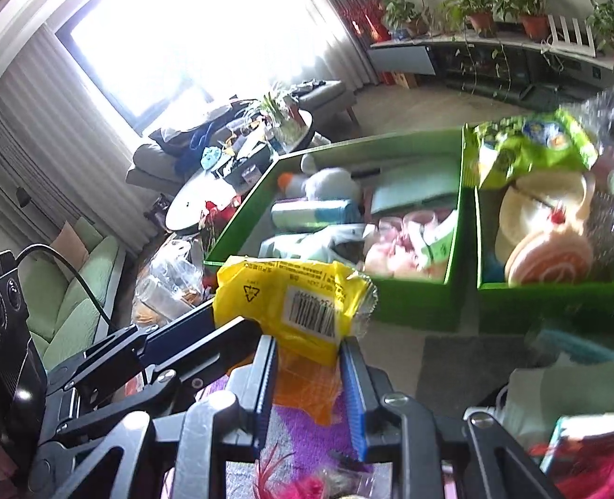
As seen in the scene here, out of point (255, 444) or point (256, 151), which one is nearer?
point (255, 444)

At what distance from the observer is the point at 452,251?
0.170 meters

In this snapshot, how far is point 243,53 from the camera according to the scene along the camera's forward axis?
1.985m

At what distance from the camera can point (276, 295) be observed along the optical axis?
0.131 meters

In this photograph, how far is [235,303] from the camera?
0.138 m

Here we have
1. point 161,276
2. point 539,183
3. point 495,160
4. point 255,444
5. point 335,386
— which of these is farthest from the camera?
point 161,276

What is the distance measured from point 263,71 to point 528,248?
8.358 ft

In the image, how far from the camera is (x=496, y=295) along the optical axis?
0.155 meters

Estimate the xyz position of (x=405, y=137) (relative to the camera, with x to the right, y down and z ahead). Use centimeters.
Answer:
(11.3, -13.2, 30.5)

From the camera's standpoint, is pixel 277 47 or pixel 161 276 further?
pixel 277 47

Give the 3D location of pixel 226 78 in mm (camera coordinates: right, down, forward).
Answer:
(-672, -1461, 2080)

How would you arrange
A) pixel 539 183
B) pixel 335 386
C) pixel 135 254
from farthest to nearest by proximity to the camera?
pixel 135 254, pixel 539 183, pixel 335 386

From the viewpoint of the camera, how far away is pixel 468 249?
7.42 inches

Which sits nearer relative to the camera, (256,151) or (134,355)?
(134,355)

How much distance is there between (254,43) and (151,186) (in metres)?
1.501

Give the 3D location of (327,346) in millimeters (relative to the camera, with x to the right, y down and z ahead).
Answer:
(9, 40, 115)

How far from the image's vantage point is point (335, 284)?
0.408 feet

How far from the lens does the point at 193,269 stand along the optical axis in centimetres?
78.9

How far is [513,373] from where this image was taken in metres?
0.129

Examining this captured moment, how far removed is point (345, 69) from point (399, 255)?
2.534 m

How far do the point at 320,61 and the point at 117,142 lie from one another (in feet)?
5.994

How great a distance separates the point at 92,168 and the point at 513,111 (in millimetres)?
2976

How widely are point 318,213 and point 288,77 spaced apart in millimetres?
2375
